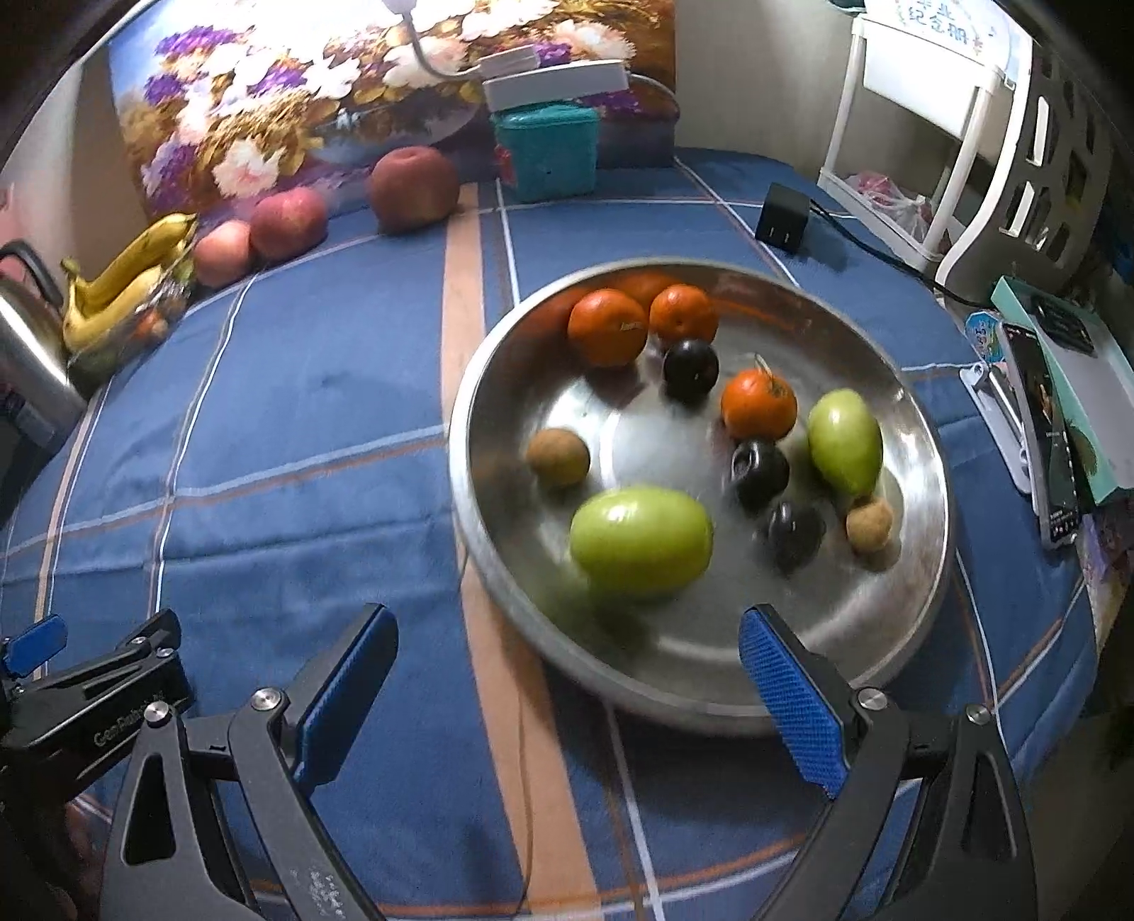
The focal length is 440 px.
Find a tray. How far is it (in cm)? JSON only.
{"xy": [915, 454], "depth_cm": 16.7}
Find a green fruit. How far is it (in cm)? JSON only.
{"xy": [640, 543], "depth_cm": 13.9}
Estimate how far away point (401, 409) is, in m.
0.209
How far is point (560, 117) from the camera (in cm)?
24.9
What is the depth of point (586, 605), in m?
0.159
